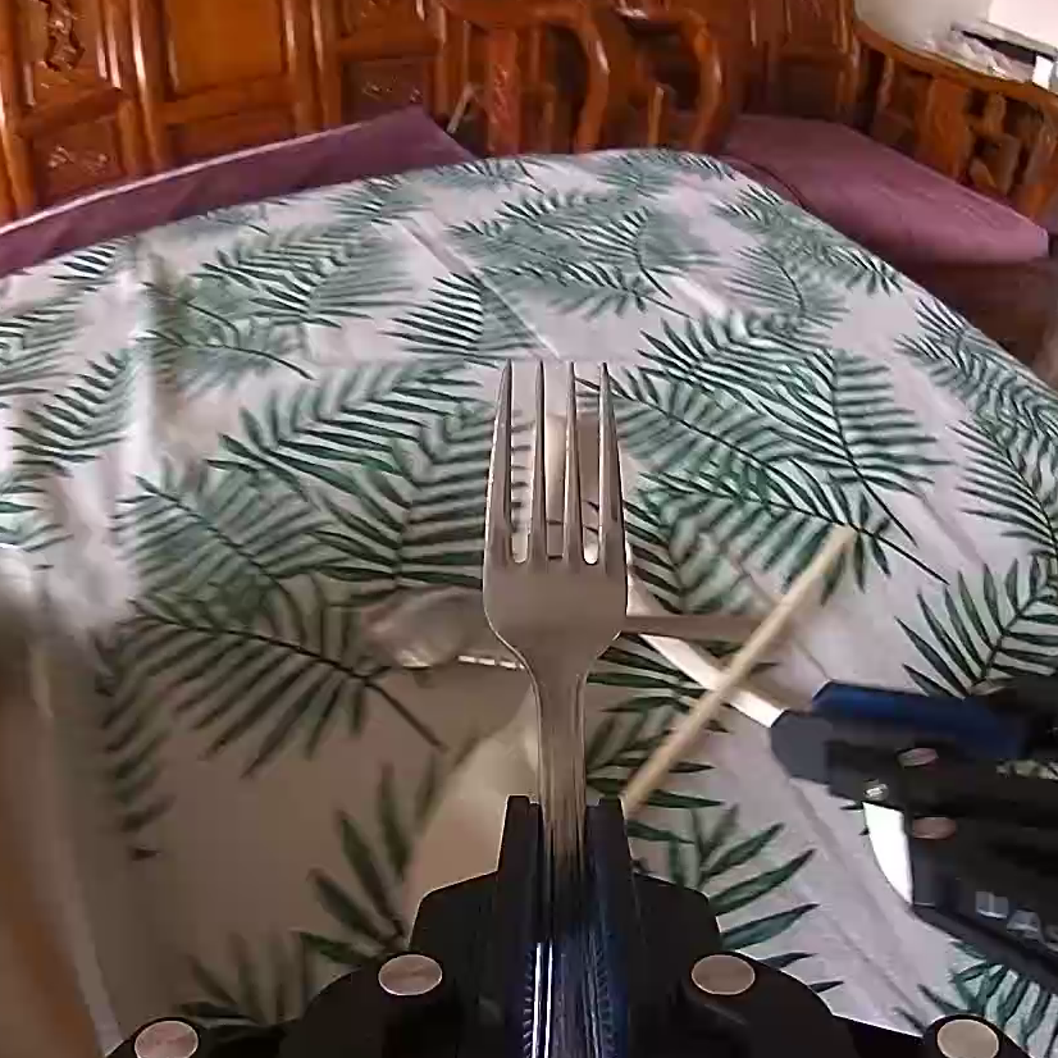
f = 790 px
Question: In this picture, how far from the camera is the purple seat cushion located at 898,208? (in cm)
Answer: 85.4 cm

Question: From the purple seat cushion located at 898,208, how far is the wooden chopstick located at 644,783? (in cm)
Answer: 95.4 cm

